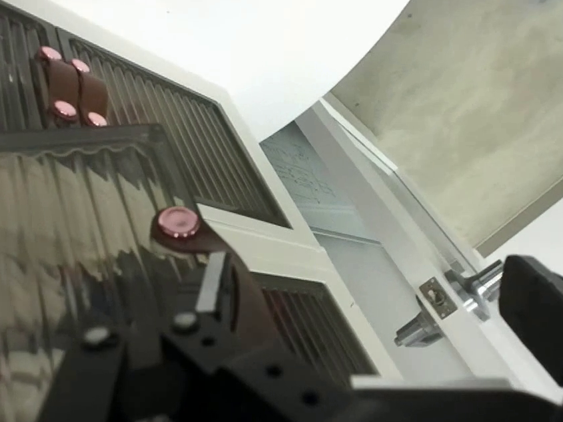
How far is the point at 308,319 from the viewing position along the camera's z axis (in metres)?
0.370

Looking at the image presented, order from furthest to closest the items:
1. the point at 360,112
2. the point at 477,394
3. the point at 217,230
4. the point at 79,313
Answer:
the point at 360,112, the point at 217,230, the point at 79,313, the point at 477,394

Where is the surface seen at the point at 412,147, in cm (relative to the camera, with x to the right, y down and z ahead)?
(57.0, -27.8, 214.7)

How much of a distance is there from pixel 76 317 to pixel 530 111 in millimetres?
2523

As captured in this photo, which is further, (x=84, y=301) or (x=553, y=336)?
(x=84, y=301)

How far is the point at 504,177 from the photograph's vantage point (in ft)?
8.939

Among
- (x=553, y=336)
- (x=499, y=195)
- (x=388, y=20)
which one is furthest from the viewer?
(x=499, y=195)

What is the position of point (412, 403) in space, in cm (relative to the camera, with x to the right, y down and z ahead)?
(2.5, 3.6, 9.2)

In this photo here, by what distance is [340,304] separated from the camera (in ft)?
1.324

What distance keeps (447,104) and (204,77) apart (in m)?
1.654

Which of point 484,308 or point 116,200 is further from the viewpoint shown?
point 484,308

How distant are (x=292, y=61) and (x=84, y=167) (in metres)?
0.383

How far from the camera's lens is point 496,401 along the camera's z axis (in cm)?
9.3

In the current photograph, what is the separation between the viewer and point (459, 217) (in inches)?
112.78

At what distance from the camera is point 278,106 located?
68.3cm

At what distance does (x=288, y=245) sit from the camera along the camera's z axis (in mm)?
427

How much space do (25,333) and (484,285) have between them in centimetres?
65.6

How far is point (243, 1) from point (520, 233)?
312.7 cm

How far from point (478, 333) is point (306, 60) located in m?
0.427

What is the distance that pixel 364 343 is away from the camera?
38.3 cm

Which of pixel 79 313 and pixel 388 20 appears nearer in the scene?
pixel 79 313

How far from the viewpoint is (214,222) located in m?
0.380

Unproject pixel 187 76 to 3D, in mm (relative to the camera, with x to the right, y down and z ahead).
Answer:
(-109, -155, 566)
